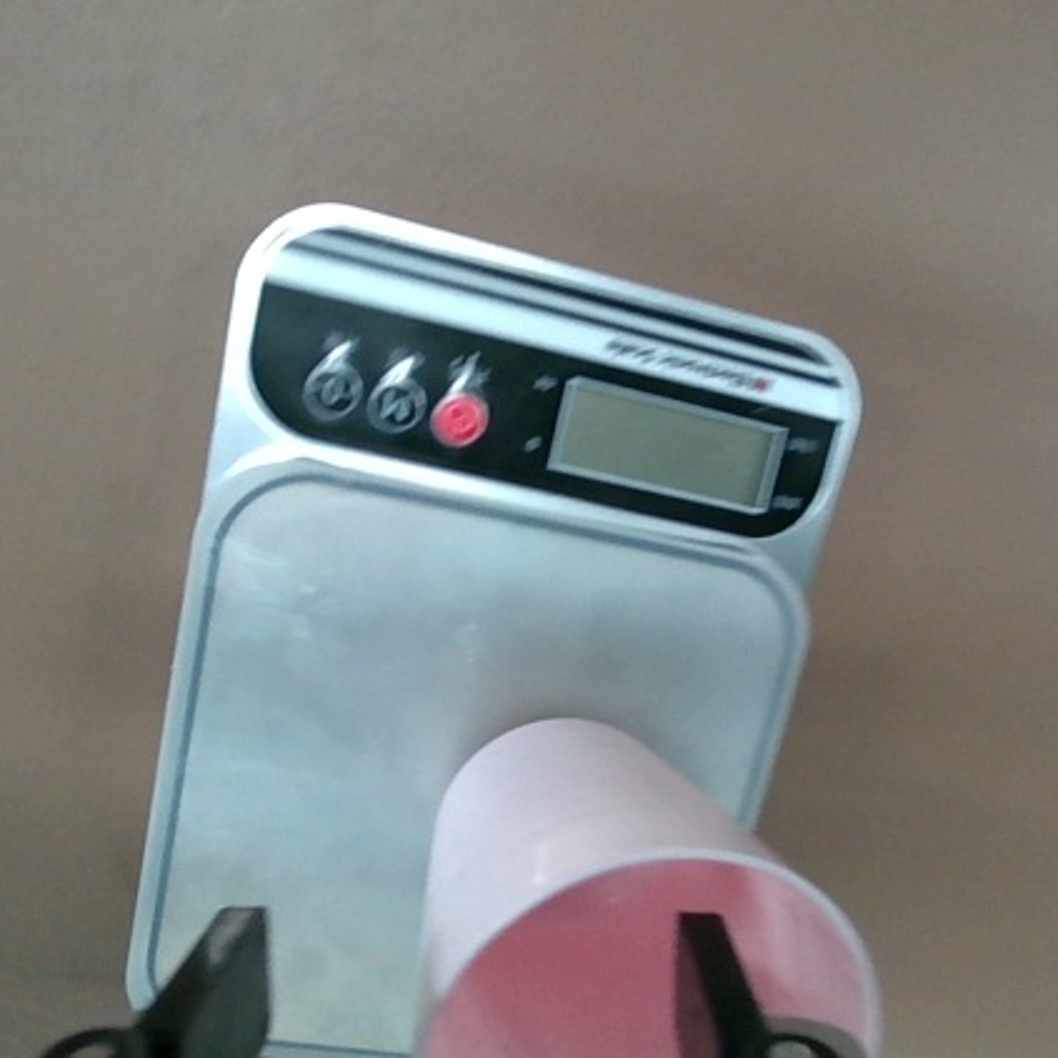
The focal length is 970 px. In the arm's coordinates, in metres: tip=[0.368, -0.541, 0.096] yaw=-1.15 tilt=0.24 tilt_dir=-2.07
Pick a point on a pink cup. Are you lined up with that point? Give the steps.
Pink cup: at (571, 851)
Spot straight below the gripper: (454, 831)
Gap right in the picture ≈ 0.015 m
Gap up in the picture ≈ 0.024 m, after correcting for the viewing angle (in raw pixels, the point is below the landing spot)
Picture right, in the arm's axes = (cos(yaw), sin(yaw)) = (cos(-1.15), sin(-1.15)) = (0.408, -0.913)
Picture up, in the arm's axes = (-sin(yaw), cos(yaw)) = (0.913, 0.408)
Move = gap right * picture right + gap up * picture up = 0.015 * (0.408, -0.913) + 0.024 * (0.913, 0.408) = (0.028, -0.004) m
New position = tip + move = (0.368, -0.541) + (0.028, -0.004) = (0.396, -0.545) m
Length of the move = sqrt(0.028^2 + (-0.004)^2) = 0.028 m
Lined up (within 0.02 m)? 0.028 >= 0.02, so no
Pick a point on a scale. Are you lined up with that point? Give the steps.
Scale: at (516, 488)
Spot straight below the gripper: (454, 831)
Gap right in the picture ≈ 0.019 m
Gap up in the picture ≈ 0.065 m
Picture right, in the arm's axes = (cos(yaw), sin(yaw)) = (cos(-1.15), sin(-1.15)) = (0.408, -0.913)
Picture up, in the arm's axes = (-sin(yaw), cos(yaw)) = (0.913, 0.408)
Move = gap right * picture right + gap up * picture up = 0.019 * (0.408, -0.913) + 0.065 * (0.913, 0.408) = (0.067, 0.009) m
New position = tip + move = (0.368, -0.541) + (0.067, 0.009) = (0.435, -0.532) m
Length of the move = sqrt(0.067^2 + 0.009^2) = 0.068 m
Lined up (within 0.02 m)? 0.068 >= 0.02, so no
